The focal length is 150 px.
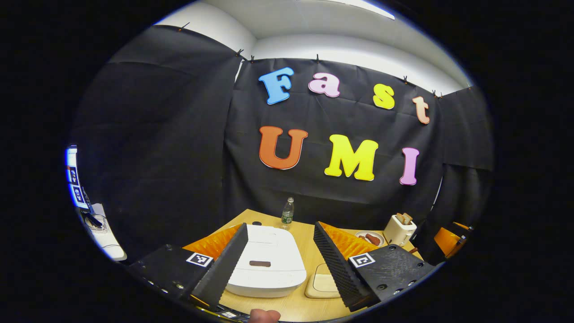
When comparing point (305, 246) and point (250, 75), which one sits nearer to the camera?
point (305, 246)

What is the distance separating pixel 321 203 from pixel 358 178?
0.294 m

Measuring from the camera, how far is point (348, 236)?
0.346ft

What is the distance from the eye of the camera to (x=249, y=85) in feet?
2.903

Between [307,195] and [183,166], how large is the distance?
0.769 m

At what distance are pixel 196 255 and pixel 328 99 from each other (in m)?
0.981

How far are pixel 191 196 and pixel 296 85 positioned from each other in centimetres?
105.4

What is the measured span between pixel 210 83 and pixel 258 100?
36.6 cm

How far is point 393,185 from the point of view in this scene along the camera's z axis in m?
0.744

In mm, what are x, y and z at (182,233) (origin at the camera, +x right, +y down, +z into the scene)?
(-663, 510, 624)

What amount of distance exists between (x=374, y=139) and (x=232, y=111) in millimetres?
974

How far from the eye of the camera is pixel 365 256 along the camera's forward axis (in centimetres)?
6.3

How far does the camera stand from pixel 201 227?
76.4 centimetres

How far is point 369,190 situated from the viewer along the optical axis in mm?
789

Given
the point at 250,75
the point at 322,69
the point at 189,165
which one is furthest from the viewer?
the point at 250,75

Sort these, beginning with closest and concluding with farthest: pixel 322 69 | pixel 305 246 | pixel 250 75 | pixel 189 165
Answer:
pixel 305 246 < pixel 189 165 < pixel 322 69 < pixel 250 75

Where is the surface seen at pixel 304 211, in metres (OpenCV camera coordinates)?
(0.115, 0.356, 0.863)

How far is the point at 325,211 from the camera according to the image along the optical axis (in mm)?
843

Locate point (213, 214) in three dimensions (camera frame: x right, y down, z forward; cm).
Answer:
(-51.3, 41.1, 86.0)

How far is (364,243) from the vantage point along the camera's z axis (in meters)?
0.088

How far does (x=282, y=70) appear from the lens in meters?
0.842

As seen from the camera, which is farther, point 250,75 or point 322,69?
point 250,75
